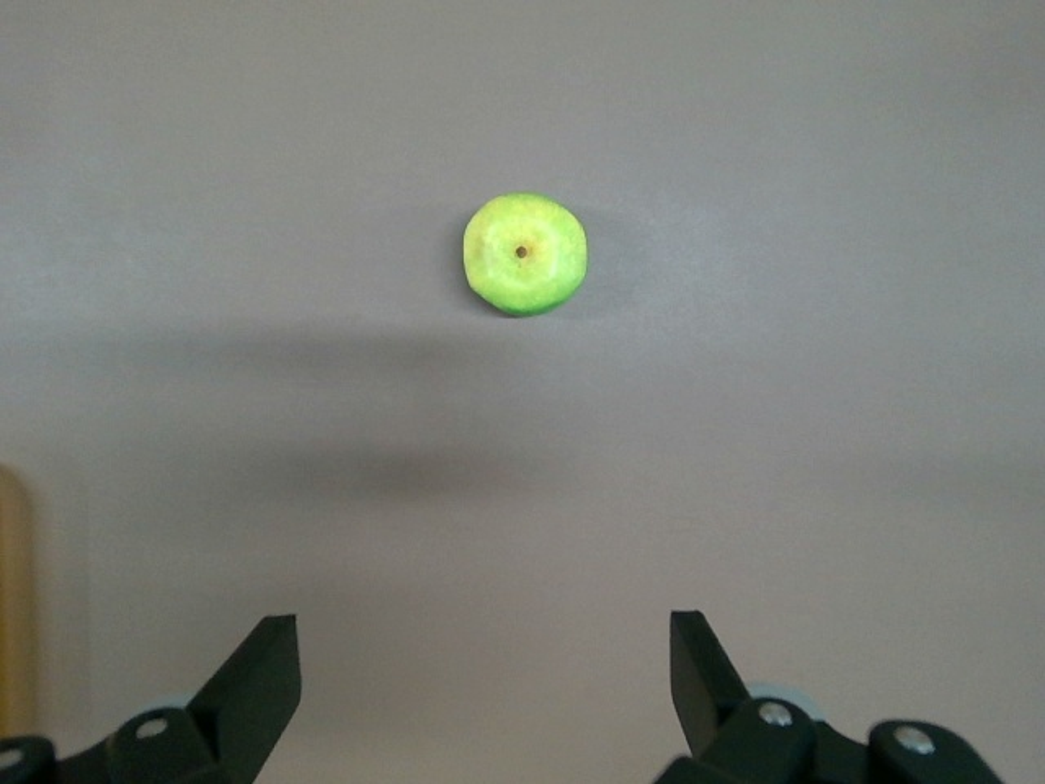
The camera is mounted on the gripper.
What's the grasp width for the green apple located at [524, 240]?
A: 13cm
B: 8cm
B

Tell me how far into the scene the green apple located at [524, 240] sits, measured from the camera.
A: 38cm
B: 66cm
A

